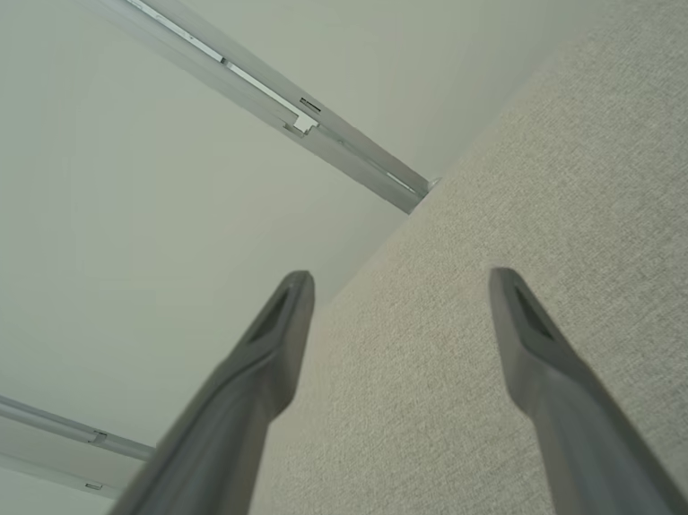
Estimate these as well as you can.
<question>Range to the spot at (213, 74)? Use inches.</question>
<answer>26.7</answer>
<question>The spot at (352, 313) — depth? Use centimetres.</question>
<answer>44.2</answer>
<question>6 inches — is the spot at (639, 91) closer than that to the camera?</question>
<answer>no</answer>
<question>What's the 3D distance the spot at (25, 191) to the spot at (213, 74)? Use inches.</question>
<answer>16.0</answer>
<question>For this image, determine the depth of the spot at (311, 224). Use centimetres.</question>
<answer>82.3</answer>
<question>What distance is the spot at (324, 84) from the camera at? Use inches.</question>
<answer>27.2</answer>
